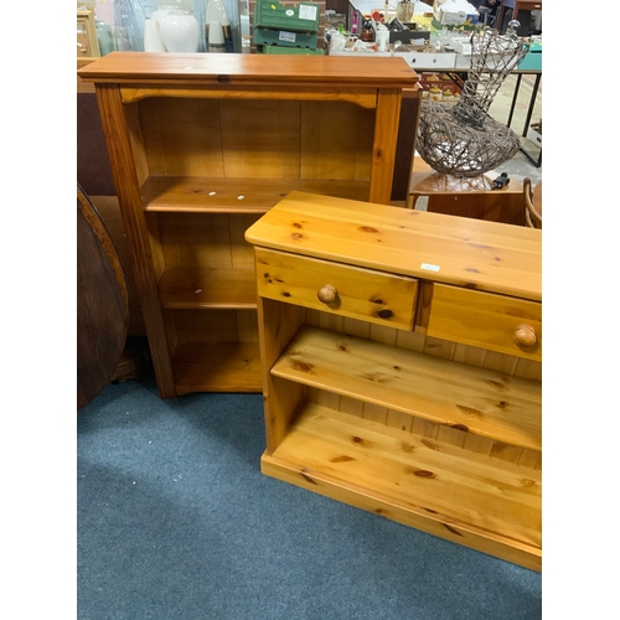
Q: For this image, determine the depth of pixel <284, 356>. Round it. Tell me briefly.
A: The camera sees pixel <284, 356> at a depth of 2.1 metres.
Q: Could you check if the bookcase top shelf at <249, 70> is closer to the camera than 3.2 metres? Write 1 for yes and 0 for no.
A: 1
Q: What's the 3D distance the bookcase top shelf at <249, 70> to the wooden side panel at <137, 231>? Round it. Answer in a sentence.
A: A string stretched from the bookcase top shelf at <249, 70> to the wooden side panel at <137, 231> would measure 0.6 metres.
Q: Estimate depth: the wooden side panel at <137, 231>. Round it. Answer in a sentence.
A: The distance from the camera to the wooden side panel at <137, 231> is 2.1 metres.
